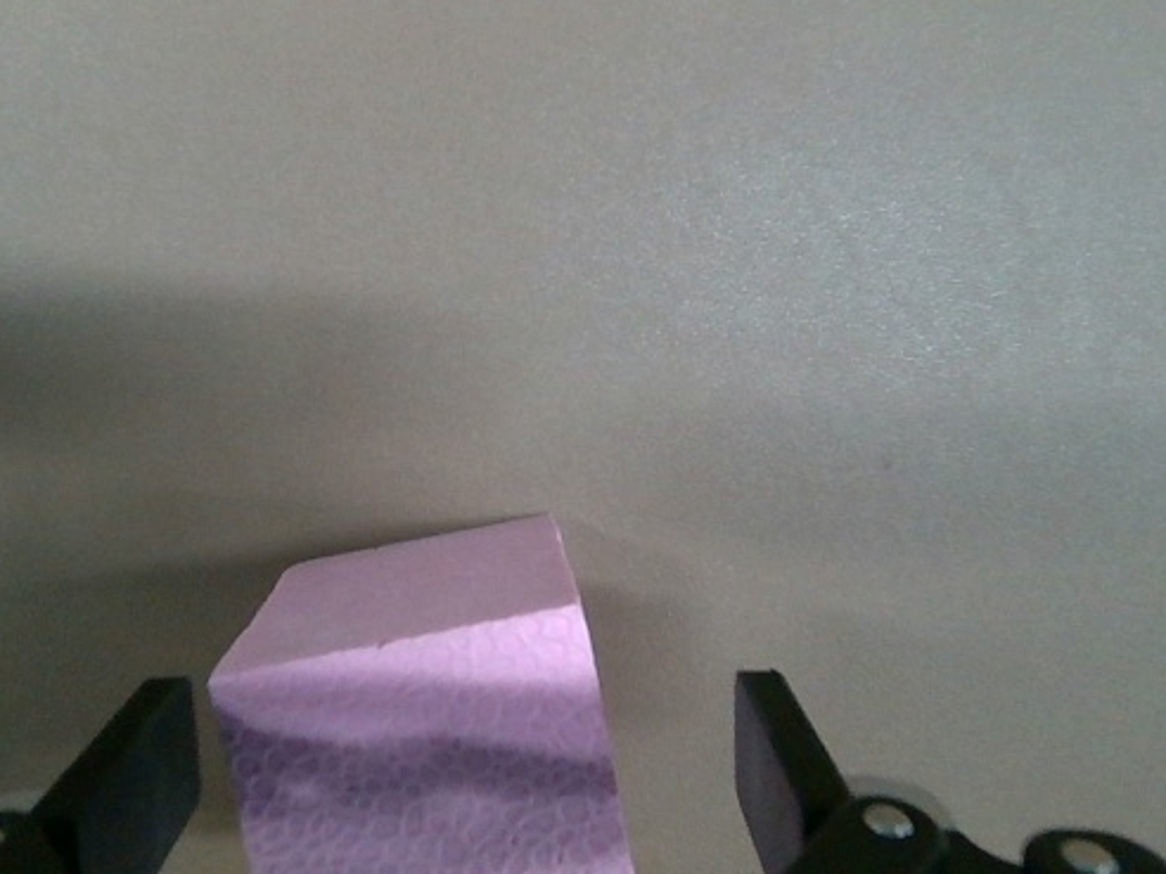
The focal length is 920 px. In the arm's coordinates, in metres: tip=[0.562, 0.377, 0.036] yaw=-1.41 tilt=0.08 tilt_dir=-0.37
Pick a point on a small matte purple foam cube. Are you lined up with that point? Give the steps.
Small matte purple foam cube: at (411, 704)
Going straight down, the gripper lands at: (467, 687)
Gap right in the picture ≈ -0.009 m
Gap up in the picture ≈ 0.006 m
Picture right, in the arm's axes = (cos(yaw), sin(yaw)) = (cos(-1.41), sin(-1.41)) = (0.160, -0.987)
Picture up, in the arm's axes = (-sin(yaw), cos(yaw)) = (0.987, 0.160)
Move = gap right × picture right + gap up × picture up = -0.009 × (0.160, -0.987) + 0.006 × (0.987, 0.160) = (0.004, 0.010) m
New position = tip + move = (0.562, 0.377) + (0.004, 0.010) = (0.566, 0.387) m
Length of the move = √(0.004² + 0.010²) = 0.011 m
Lined up (within 0.02 m)? 0.011 < 0.02, so yes
